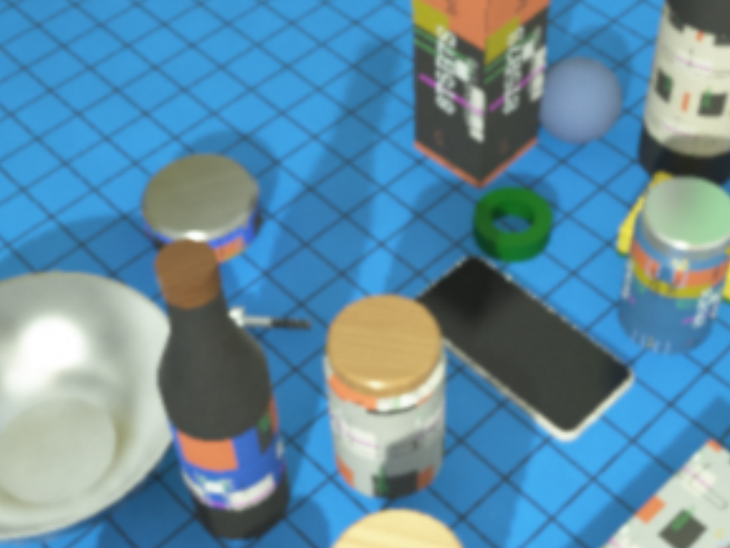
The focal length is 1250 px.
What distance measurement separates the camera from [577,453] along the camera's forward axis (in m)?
0.79

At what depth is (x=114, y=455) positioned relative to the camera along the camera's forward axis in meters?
0.80

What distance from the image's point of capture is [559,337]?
833 mm

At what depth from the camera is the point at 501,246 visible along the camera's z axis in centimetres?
87.3

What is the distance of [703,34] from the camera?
806mm

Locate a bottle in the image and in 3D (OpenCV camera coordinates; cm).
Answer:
[218,400], at (-7.5, 6.5, 64.6)

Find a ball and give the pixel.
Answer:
(579, 99)

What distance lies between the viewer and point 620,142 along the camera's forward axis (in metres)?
0.95

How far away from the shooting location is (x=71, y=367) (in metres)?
0.83

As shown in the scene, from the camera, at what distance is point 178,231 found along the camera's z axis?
2.854 ft

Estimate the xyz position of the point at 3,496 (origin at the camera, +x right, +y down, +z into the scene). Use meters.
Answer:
(-0.224, 0.137, 0.779)

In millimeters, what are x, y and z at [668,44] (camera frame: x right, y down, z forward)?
(206, -156, 837)
